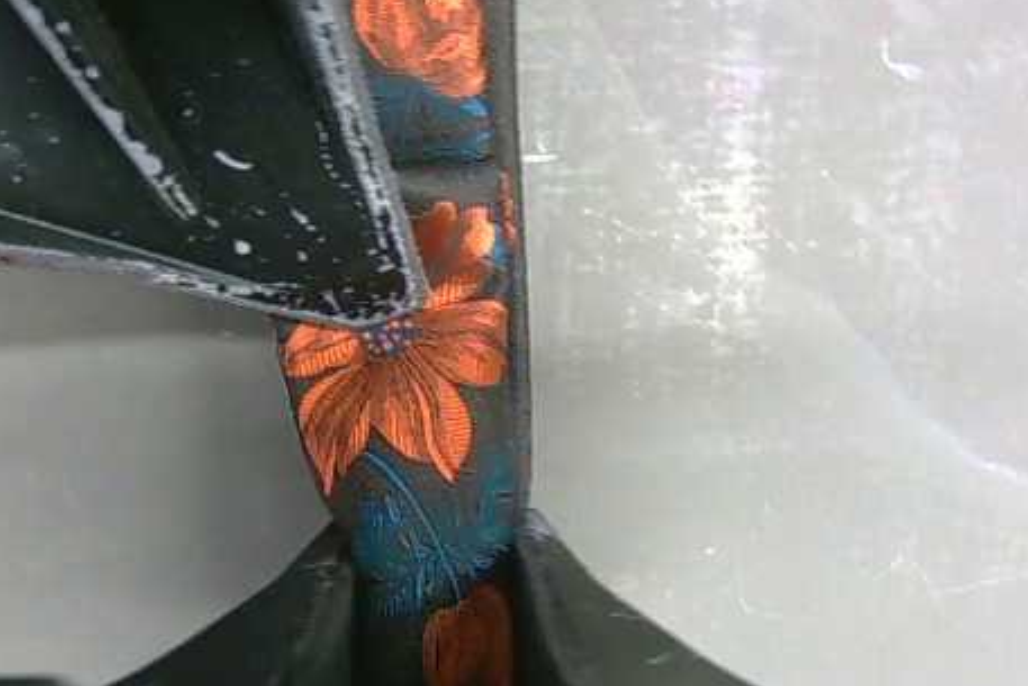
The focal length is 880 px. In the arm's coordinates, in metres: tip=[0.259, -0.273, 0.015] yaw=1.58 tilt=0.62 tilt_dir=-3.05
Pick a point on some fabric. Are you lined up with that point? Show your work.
Fabric: at (410, 405)
Where the gripper would land, going straight down: (440, 532)
Error right in the image ≈ -0.002 m
Error up in the image ≈ 0.027 m
Image right, in the arm's axes = (cos(yaw), sin(yaw)) = (cos(1.58), sin(1.58)) = (-0.009, 1.000)
Image up, in the arm's axes = (-sin(yaw), cos(yaw)) = (-1.000, -0.009)
Move = error right × image right + error up × image up = -0.002 × (-0.009, 1.000) + 0.027 × (-1.000, -0.009) = (-0.027, -0.002) m
Goal = tip + move = (0.259, -0.273) + (-0.027, -0.002) = (0.232, -0.275) m
Distance to move = √((-0.027)² + (-0.002)²) = 0.027 m
Lined up (within 0.02 m)? 0.027 ≥ 0.02, so no
